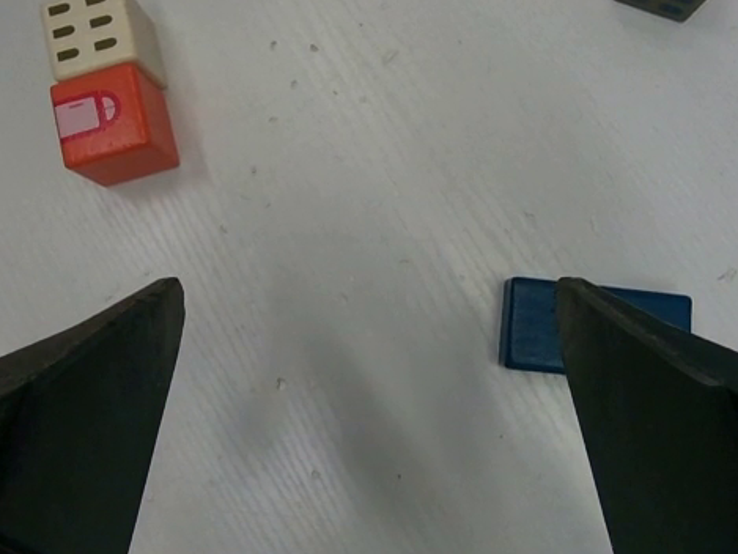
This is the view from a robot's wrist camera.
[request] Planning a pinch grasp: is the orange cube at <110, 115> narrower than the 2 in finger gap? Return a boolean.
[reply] true
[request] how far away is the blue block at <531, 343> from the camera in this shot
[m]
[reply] 0.197 m
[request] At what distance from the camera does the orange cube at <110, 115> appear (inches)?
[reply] 7.8 in
